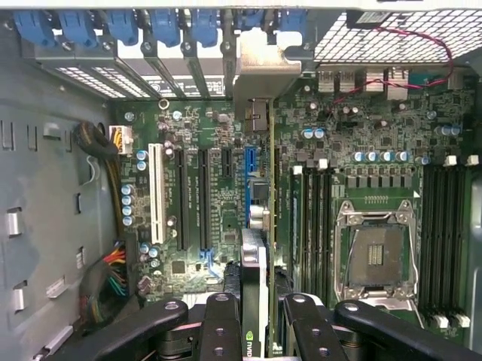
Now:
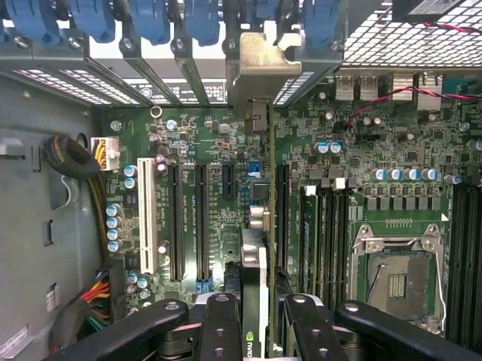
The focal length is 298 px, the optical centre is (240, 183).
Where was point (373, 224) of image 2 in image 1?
[353, 200]
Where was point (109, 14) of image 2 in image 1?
[134, 24]
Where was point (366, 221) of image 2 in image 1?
[347, 198]
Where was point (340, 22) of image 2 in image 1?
[311, 28]
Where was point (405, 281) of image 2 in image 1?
[382, 250]
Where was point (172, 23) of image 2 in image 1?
[181, 30]
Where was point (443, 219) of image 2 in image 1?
[415, 195]
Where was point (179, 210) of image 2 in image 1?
[184, 189]
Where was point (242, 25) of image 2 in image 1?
[235, 31]
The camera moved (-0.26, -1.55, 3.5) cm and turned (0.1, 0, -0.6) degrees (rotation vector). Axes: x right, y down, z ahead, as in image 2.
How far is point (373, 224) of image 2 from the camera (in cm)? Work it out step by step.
In image 1: (353, 200)
Lens distortion: small
Without the rotation = (353, 200) rotated by (-0.1, 0, 0.6) degrees = (353, 202)
Parallax in y = 202 - 224 = -22 px
Pixels from centre = 202 - 183 = 19 px
Depth = (focal length · move down - pixels from centre · move ahead) / parallax = (298 · (-1.55) - 19 · 3.5) / (-22) = (-461.9 - 66.5) / (-22) = -528.4 / (-22) = 24.0 cm
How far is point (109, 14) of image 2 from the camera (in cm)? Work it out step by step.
In image 1: (134, 24)
Lens distortion: small
Without the rotation = (134, 24) rotated by (-0.1, 0, 0.6) degrees = (136, 24)
Parallax in x = 136 - 109 = 27 px
Pixels from centre = 136 - 240 = -104 px
Depth = (focal length · move right - pixels from centre · move ahead) / parallax = (298 · (-0.26) - (-104) · 3.5) / 27 = (-77.48 - (-364)) / 27 = 286.52 / 27 = 10.6 cm
